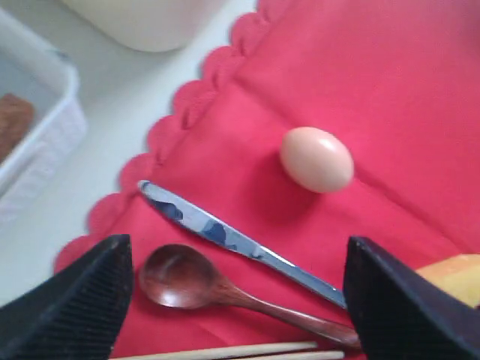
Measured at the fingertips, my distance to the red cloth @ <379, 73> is 250 millimetres.
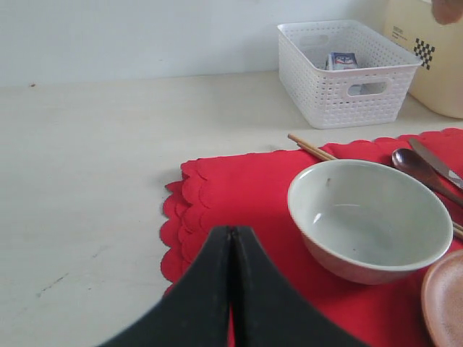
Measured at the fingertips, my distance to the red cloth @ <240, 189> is 270 millimetres.
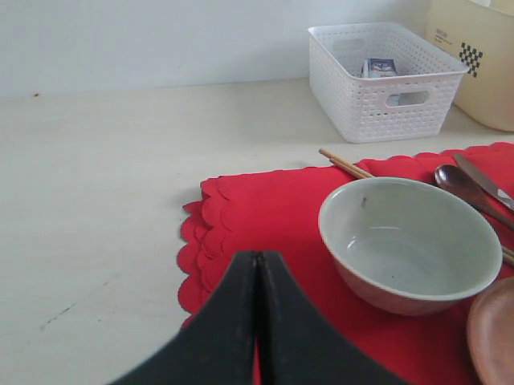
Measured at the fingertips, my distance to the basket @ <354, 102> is 383 millimetres.
